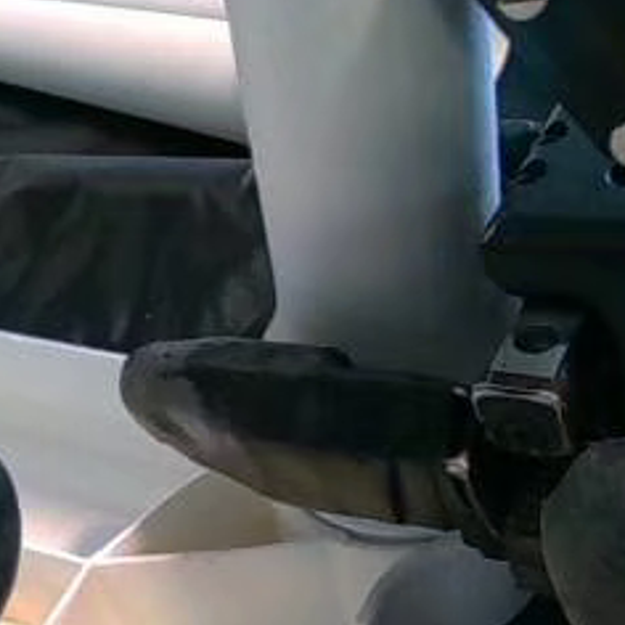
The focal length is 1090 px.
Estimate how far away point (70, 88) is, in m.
0.355
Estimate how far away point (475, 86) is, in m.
0.136
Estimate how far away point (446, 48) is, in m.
0.130
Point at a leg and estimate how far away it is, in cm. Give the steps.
Position in the image: (332, 64)
Opposite edges: (235, 66), (489, 54)
Span in the image = sqrt((489 - 235)^2 + (66 - 54)^2) = 254 px
True span ≈ 3.2 cm
Distance from the camera = focal length * true span / span in the image = 1090 * 3.2 / 254 = 13.7 cm
